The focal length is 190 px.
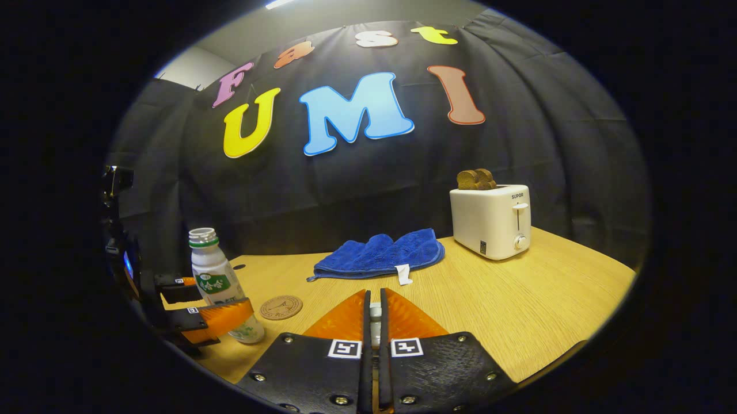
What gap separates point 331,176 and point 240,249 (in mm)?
523

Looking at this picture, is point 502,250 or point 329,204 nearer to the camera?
point 502,250

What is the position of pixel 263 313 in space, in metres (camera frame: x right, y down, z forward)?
(-0.183, 0.198, 0.231)

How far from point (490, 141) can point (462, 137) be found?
0.12 m

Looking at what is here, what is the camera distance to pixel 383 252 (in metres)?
0.40

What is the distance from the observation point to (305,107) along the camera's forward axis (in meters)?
0.55

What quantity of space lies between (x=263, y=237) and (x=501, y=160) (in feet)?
3.06

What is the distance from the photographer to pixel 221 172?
57.0cm

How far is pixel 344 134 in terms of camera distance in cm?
54.4

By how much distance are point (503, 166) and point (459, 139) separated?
201 mm

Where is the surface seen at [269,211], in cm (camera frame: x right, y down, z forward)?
(-35.9, 0.1, 59.2)

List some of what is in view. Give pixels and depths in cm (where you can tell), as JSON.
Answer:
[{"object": "bottle", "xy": [221, 287]}, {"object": "folded blue cloth", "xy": [380, 261], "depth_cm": 36.2}, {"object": "teapot lid", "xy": [375, 313], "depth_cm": 9.8}, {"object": "wooden table", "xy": [518, 310]}, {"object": "white toaster", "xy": [489, 221], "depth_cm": 30.1}, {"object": "round brown coaster", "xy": [281, 306], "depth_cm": 25.7}]

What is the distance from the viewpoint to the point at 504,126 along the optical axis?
1.625 feet

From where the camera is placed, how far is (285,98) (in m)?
0.56

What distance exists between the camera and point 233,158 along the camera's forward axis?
568 millimetres

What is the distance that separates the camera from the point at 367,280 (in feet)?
1.12

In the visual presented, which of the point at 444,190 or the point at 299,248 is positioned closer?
the point at 444,190

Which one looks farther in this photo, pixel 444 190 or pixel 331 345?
pixel 444 190
